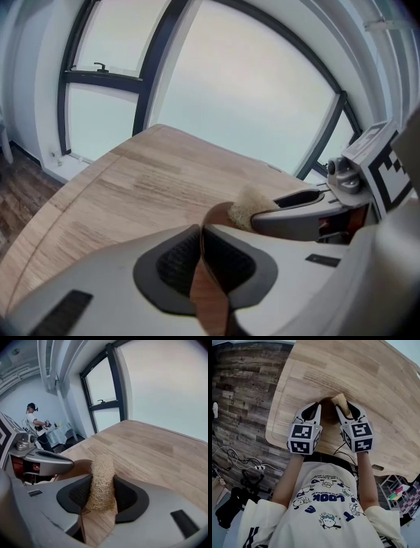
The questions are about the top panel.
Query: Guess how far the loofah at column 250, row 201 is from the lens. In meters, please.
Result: 0.14
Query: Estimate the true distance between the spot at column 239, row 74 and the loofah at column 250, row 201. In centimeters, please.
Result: 89
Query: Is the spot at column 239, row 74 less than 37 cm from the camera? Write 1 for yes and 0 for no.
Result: 0
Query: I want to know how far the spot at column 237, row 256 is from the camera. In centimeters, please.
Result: 6
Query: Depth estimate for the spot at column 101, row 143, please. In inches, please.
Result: 30
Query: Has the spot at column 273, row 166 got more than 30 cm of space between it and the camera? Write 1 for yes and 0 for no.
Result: 1
